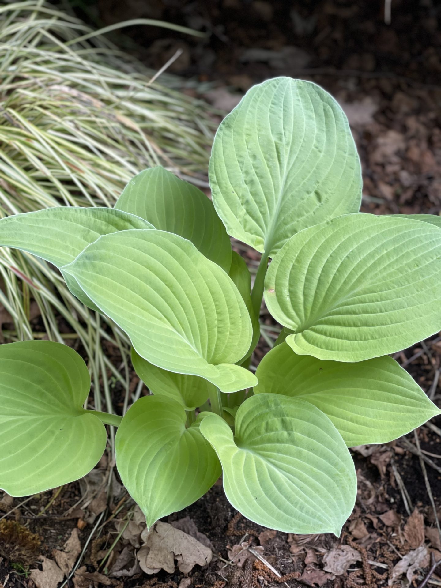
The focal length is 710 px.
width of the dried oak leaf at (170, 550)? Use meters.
0.054 m
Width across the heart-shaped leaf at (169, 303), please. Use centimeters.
12.1 cm
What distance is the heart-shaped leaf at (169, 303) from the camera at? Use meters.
0.752 m
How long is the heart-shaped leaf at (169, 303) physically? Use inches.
8.7 in
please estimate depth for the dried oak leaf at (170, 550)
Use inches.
33.4 in
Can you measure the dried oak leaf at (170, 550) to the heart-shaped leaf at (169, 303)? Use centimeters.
31.0 cm
